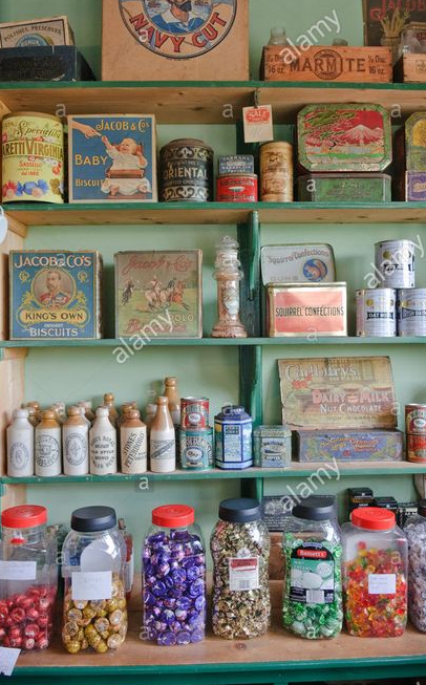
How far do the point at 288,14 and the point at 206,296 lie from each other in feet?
3.29

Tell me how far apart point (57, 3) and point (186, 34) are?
0.54 m

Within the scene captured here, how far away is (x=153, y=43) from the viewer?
1.70 m

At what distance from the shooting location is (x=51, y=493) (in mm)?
1861

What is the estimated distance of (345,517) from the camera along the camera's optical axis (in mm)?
1894

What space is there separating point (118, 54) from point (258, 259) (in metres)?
0.74

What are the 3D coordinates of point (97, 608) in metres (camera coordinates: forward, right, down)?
(1.38, -0.29, 0.67)

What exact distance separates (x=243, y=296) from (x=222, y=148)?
0.51m

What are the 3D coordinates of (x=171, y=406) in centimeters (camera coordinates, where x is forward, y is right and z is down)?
(178, -13, 20)

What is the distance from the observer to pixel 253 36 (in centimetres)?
192

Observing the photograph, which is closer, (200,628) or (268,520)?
(200,628)

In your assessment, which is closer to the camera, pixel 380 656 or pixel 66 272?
pixel 380 656

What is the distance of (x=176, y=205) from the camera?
1647 mm

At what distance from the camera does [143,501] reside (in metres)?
1.88

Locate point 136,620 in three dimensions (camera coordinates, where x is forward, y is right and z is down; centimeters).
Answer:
(155, -22, 79)

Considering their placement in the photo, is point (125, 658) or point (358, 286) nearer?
point (125, 658)

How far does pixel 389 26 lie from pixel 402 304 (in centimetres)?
97

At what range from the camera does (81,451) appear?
1637mm

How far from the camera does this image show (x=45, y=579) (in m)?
1.46

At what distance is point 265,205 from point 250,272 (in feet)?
0.73

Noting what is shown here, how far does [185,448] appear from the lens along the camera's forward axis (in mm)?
1656
